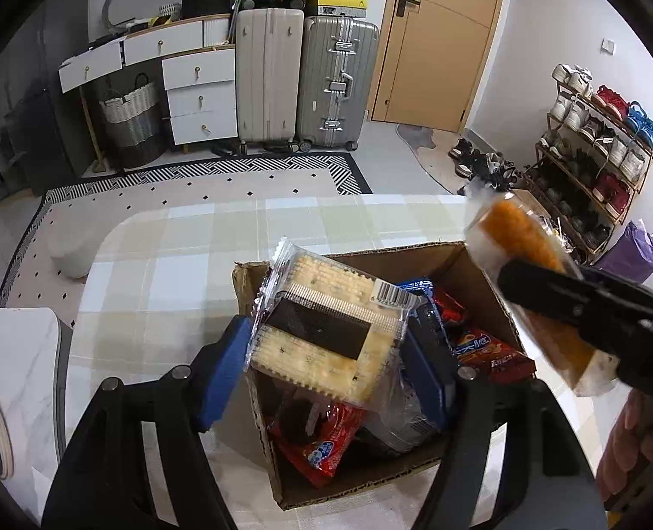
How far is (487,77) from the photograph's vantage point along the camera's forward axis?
6.531 ft

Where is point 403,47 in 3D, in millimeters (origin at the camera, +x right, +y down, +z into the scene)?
(673, -1857, 1612)

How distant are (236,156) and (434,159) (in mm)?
1541

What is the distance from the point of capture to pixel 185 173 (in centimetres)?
143.0

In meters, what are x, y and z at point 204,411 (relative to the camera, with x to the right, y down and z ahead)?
(-0.037, 0.045, 0.065)

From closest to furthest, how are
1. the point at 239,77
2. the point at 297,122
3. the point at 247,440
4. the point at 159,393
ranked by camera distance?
the point at 159,393, the point at 247,440, the point at 239,77, the point at 297,122

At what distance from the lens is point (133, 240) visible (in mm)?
366

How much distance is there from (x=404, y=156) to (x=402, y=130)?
23.93 inches

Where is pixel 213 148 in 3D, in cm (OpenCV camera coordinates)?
(-77.6, -79.4, 156.3)

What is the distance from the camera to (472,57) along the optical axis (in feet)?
5.642

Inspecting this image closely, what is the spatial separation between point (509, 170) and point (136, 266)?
2.657 meters

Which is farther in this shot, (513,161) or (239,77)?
(513,161)

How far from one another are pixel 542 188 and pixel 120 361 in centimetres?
254.6

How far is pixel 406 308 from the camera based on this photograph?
5.23 inches

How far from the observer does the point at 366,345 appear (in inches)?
4.93

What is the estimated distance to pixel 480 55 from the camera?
5.554 ft

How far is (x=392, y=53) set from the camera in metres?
1.653

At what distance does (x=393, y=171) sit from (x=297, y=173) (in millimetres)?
658

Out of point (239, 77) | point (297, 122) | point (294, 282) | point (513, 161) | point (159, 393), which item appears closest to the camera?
point (159, 393)

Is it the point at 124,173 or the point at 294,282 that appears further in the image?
the point at 124,173

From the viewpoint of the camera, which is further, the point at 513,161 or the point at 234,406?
the point at 513,161

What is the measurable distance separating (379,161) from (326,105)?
0.542 metres

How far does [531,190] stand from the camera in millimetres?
1653
